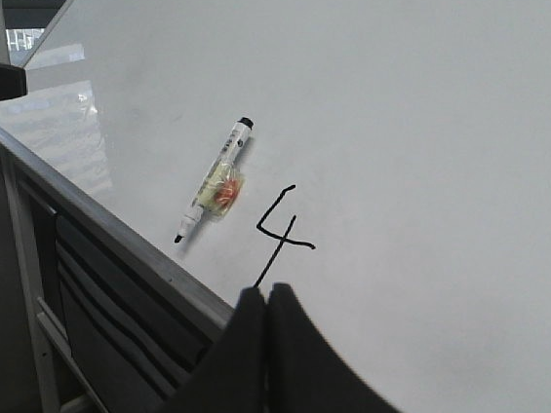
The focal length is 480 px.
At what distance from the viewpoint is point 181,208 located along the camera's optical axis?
471 millimetres

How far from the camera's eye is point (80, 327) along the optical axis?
27.74 inches

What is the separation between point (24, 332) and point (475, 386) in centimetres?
97.4

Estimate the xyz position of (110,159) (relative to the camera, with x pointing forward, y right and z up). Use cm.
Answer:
(57.3, -19.9, 5.7)

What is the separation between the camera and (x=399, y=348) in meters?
0.313

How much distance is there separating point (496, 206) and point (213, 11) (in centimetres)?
42.0

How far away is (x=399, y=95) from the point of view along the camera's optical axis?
0.389 metres

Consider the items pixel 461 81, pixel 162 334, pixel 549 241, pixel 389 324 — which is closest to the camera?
pixel 549 241

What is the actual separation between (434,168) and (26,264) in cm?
78.6

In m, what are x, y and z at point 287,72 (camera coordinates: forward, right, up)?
(0.470, 0.012, 0.133)

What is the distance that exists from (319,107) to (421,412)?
0.258 m

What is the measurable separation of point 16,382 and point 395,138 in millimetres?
1053

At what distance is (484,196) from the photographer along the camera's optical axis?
1.058 ft

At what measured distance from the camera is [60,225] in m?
0.658

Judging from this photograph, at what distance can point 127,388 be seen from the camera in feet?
2.032

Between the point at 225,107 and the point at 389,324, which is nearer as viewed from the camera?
the point at 389,324

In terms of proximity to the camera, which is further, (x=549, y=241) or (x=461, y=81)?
(x=461, y=81)

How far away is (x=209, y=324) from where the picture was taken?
0.393 metres

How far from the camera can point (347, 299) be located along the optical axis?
344mm

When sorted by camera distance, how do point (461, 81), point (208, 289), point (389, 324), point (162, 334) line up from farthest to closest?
1. point (162, 334)
2. point (208, 289)
3. point (461, 81)
4. point (389, 324)

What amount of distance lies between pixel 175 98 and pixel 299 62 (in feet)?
0.545

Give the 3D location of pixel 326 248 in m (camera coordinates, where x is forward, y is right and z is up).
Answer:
(0.370, 0.039, -0.033)

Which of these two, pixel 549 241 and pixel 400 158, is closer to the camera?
pixel 549 241
